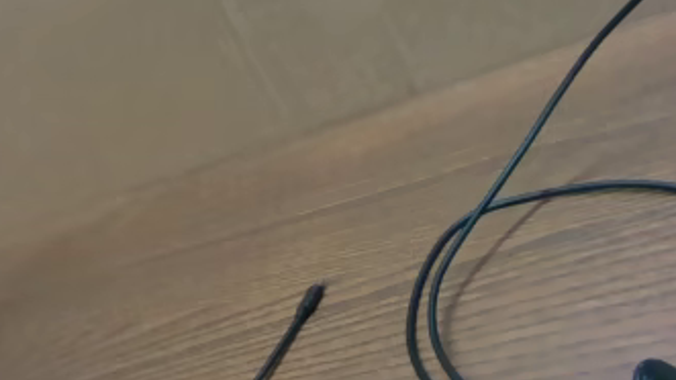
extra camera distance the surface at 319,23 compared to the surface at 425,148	8.4 cm
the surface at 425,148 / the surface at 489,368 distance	24.6 cm
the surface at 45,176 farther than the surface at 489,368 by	49.8 cm
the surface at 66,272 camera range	68.4 cm
